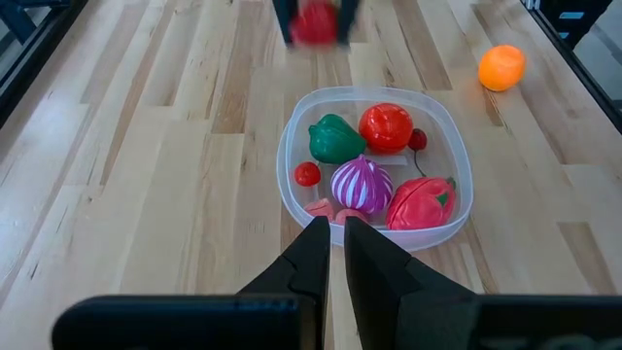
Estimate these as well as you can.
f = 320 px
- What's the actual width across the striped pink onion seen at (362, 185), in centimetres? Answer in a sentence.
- For the striped pink onion seen at (362, 185), the width is 5.6 centimetres.
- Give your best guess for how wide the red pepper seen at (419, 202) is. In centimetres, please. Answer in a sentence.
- In reality, the red pepper seen at (419, 202) is 5.4 centimetres wide.
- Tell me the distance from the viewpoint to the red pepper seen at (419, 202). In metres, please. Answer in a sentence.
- In this image, the depth of the red pepper seen at (419, 202) is roughly 0.267 metres.
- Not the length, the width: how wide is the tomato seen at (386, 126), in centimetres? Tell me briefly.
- Width-wise, the tomato seen at (386, 126) comes in at 5.5 centimetres.
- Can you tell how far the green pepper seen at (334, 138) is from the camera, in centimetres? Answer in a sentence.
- Relative to the camera, the green pepper seen at (334, 138) sits at a depth of 30.9 centimetres.
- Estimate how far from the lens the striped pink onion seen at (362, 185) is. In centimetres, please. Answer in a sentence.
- Relative to the camera, the striped pink onion seen at (362, 185) sits at a depth of 28.2 centimetres.
